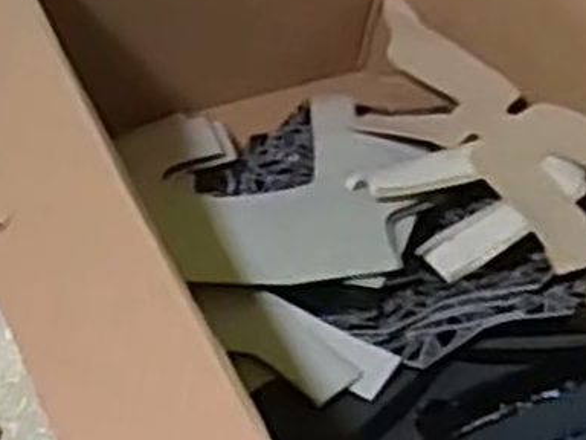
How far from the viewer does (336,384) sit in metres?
0.538

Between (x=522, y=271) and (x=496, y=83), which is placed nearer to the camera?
(x=522, y=271)

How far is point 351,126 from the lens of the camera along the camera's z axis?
695mm

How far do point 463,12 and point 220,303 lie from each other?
0.245 m

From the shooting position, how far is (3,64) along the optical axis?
53.9cm

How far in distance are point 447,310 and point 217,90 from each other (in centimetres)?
22.8

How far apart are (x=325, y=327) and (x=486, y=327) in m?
0.076

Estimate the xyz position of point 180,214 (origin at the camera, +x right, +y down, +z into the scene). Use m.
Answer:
(-0.057, -0.003, 0.579)

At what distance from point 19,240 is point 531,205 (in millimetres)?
258

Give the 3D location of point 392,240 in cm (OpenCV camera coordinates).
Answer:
(5.1, 1.1, 60.1)

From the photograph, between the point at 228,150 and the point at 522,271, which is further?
the point at 228,150

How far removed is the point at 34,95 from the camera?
519 mm

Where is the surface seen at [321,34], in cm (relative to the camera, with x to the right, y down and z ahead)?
(1.7, -11.6, 73.0)

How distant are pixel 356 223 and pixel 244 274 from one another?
7.9 centimetres

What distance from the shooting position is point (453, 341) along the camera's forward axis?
55.6 cm

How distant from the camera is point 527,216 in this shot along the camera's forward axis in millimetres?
594

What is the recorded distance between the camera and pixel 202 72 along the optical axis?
70.2 centimetres

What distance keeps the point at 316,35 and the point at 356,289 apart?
0.710 ft

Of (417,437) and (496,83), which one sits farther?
(496,83)

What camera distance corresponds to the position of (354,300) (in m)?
0.572
